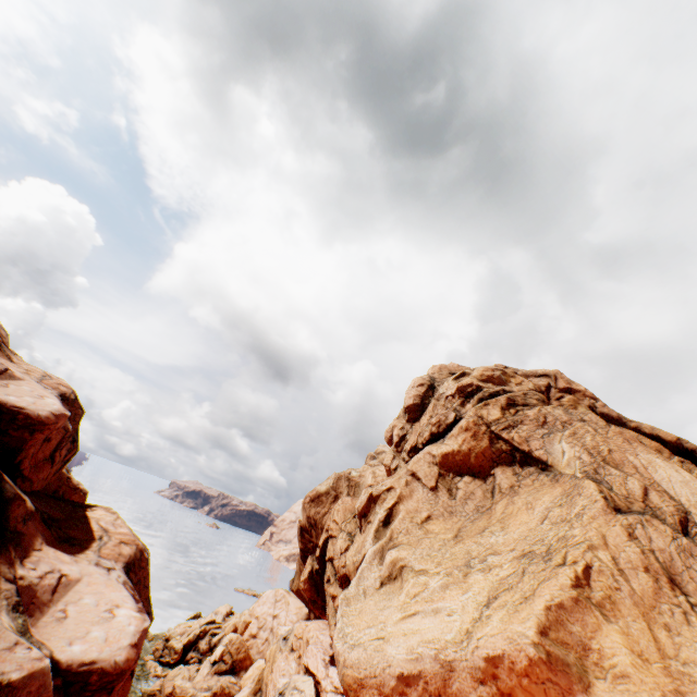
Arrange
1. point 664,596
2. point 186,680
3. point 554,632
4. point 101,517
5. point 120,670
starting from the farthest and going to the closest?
point 186,680 > point 101,517 > point 120,670 > point 664,596 > point 554,632

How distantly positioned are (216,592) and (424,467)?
78085 mm

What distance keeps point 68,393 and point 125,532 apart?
13.6 metres

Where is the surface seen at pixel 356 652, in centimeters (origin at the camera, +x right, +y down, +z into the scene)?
(31, 1146, 1312)

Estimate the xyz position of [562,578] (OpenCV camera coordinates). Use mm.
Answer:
(8371, 9010, 13633)

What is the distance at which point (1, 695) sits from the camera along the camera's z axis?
11.7 meters

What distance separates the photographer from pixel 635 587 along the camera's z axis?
45.0 feet

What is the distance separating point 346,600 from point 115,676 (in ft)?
37.5

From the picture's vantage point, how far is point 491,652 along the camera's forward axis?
11781 millimetres

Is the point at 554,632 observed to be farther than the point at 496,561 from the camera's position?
No

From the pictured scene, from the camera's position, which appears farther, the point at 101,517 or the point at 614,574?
the point at 101,517

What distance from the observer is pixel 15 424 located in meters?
22.3

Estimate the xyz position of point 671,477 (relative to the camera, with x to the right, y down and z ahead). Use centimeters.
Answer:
(1842, 736, 1988)

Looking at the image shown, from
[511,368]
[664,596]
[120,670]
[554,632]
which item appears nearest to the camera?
[554,632]

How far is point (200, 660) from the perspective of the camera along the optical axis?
138 ft

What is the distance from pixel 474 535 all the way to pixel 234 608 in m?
74.2

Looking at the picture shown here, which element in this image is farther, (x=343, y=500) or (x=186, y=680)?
(x=186, y=680)

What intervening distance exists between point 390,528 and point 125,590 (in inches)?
626

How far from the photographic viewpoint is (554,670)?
1128cm

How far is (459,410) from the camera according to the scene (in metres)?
25.0

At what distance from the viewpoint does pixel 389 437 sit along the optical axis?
1367 inches

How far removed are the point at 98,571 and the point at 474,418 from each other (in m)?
24.8

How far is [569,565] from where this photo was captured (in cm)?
1412
